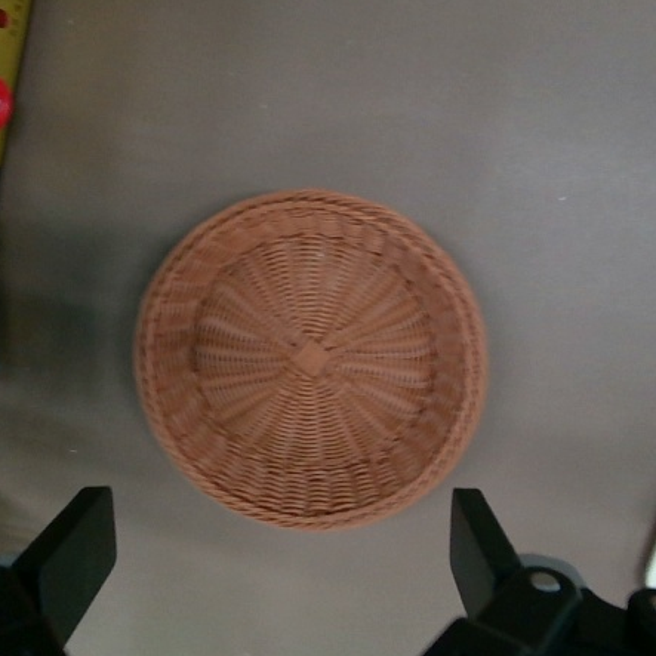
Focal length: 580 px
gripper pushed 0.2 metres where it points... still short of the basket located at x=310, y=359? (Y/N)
Y

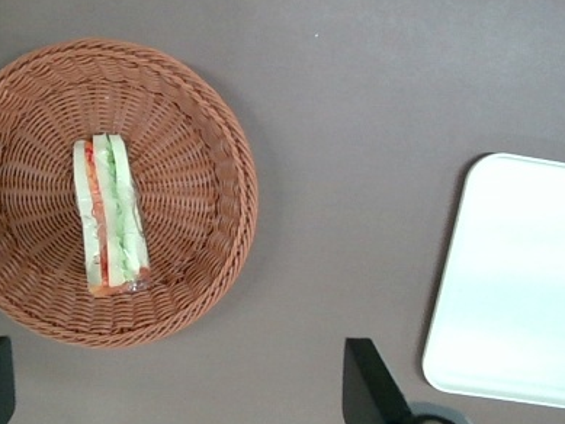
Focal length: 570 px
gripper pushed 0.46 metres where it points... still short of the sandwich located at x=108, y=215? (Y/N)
N

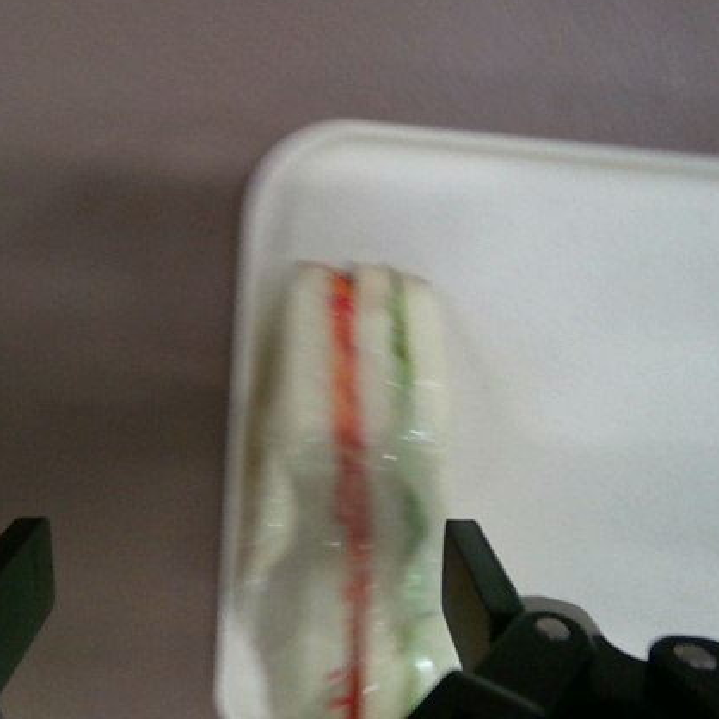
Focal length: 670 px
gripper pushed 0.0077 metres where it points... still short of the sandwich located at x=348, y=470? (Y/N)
Y

